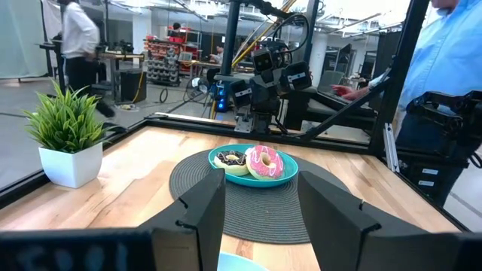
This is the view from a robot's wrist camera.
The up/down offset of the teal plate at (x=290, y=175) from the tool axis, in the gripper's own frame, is 18 centimeters down.
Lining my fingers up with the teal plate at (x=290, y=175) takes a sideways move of 8 centimeters to the right.
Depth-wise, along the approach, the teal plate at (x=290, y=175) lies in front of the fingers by 34 centimeters.
